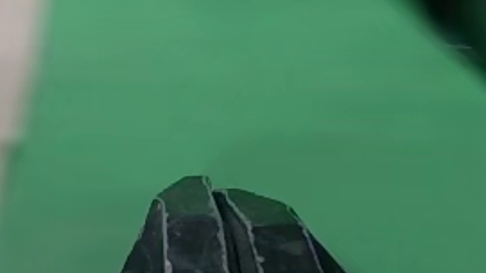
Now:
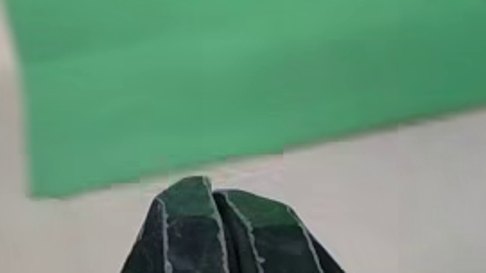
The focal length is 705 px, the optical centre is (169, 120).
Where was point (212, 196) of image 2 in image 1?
on the gripper
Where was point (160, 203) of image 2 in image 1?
on the gripper
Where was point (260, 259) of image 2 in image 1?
on the gripper
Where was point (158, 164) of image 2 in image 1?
out of view
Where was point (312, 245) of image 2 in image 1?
on the gripper
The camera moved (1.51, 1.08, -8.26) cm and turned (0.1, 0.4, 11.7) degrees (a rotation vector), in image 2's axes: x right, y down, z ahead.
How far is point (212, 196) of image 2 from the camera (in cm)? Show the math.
Same point in image 1: it moves with the camera, so can't triangulate
Estimated depth ≈ 8.4 cm
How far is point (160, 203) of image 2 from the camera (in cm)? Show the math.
Same point in image 1: it moves with the camera, so can't triangulate
Estimated depth ≈ 8.2 cm
